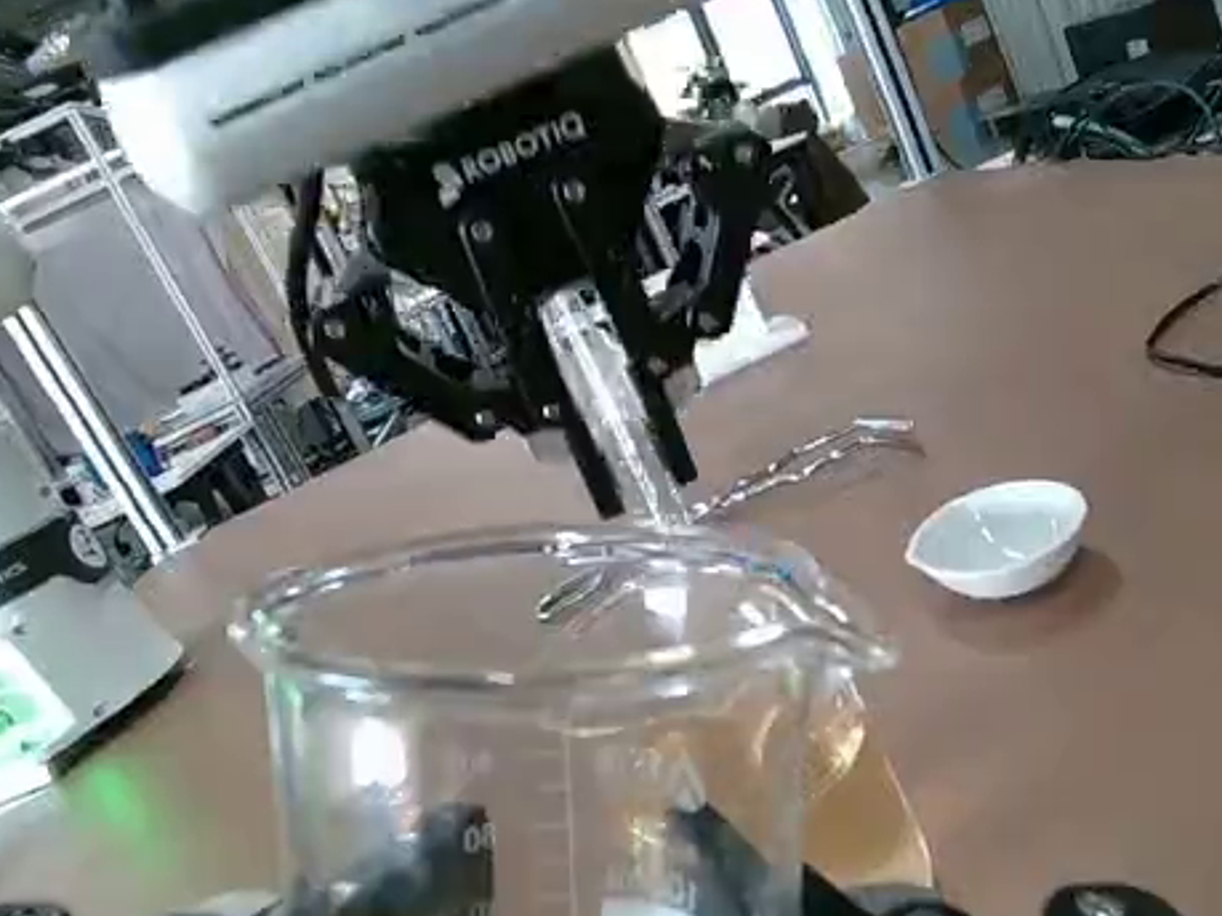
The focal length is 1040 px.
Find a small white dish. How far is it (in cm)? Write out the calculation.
Location: (997, 544)
Opposite edges: (911, 539), (1079, 539)
Size in the image = 1079 - 911 = 168 px
Real size ≈ 6.5 cm
Distance from the camera = focal length × real size / size in the image = 1040 × 6.5 / 168 = 40.2 cm
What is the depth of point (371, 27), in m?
0.198
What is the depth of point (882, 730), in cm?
35.2
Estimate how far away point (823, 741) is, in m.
0.253
